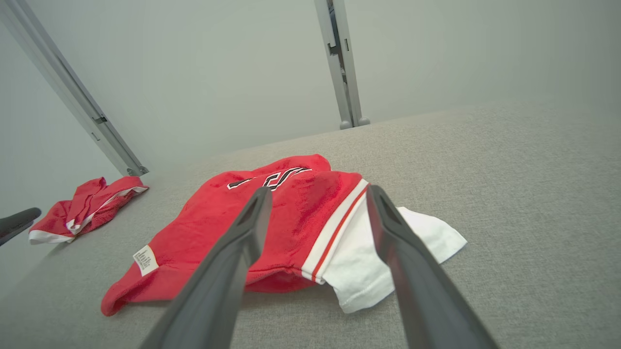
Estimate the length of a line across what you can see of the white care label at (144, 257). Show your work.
Real size ≈ 3.0 cm
Edge pixels: (140, 249), (151, 271)
Apparent size = √((151 - 140)² + (271 - 249)²) = 25 px
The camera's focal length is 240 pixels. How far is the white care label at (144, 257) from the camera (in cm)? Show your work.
Distance from the camera = focal length × real size / apparent size = 240 × 3.0 / 25 = 28.8 cm
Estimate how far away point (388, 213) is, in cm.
9.2
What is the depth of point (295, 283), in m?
0.235
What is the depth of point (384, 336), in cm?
19.6
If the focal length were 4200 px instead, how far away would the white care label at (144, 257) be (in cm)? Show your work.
Distance from the camera = focal length × real size / apparent size = 4200 × 3.0 / 25 = 504.0 cm
